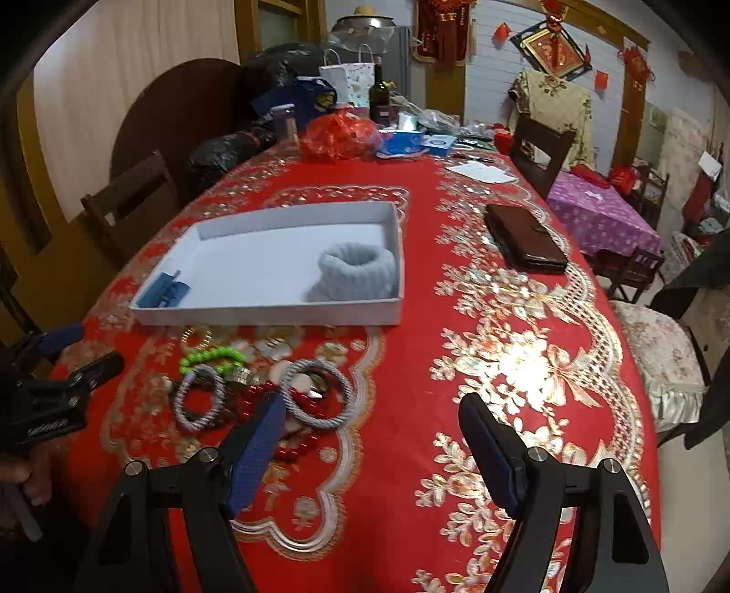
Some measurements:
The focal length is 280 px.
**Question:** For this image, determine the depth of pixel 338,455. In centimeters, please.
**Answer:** The depth is 18.9 cm.

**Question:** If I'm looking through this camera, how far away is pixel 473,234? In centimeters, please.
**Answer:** Approximately 37.5 cm.

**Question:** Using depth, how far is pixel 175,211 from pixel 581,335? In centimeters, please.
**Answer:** About 121.1 cm, straight-line.

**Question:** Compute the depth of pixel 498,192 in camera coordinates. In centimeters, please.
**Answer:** Its depth is about 49.5 cm.

